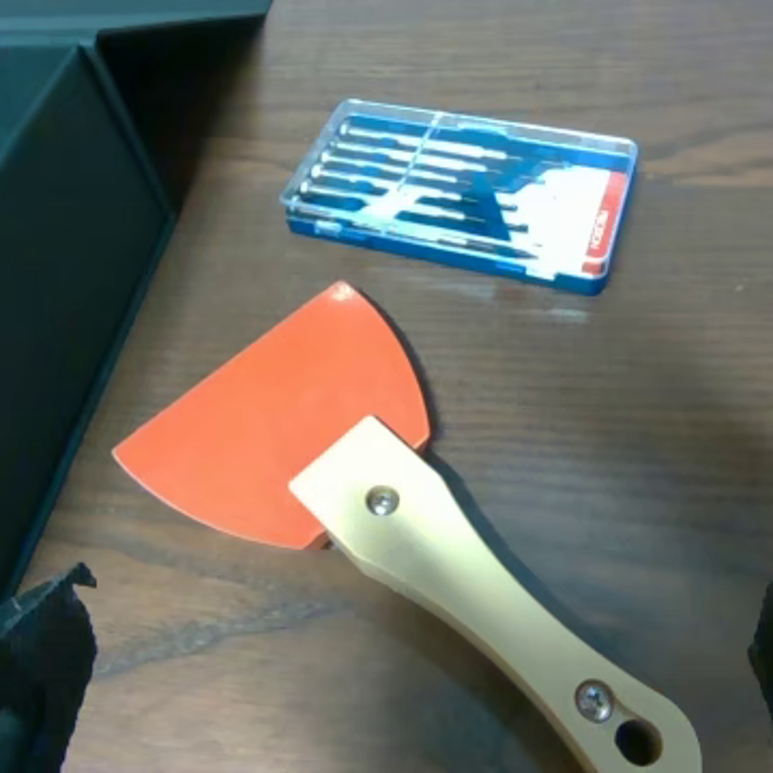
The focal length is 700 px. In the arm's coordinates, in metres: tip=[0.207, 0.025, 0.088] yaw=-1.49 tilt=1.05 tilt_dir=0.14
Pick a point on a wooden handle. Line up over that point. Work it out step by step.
Wooden handle: pixel (383, 503)
Going straight down, the gripper lands at: (453, 749)
Error right in the picture ≈ -0.019 m
Error up in the picture ≈ 0.064 m
Picture right, in the arm's axes = (cos(yaw), sin(yaw)) = (cos(-1.49), sin(-1.49)) = (0.081, -0.997)
Picture up, in the arm's axes = (-sin(yaw), cos(yaw)) = (0.997, 0.081)
Move = error right · picture right + error up · picture up = -0.019 · (0.081, -0.997) + 0.064 · (0.997, 0.081) = (0.062, 0.024) m
Goal = tip + move = (0.207, 0.025) + (0.062, 0.024) = (0.269, 0.049) m
Distance to move = √(0.062² + 0.024²) = 0.066 m
Lined up before the move (within 0.02 m)? 0.066 ≥ 0.02, so no
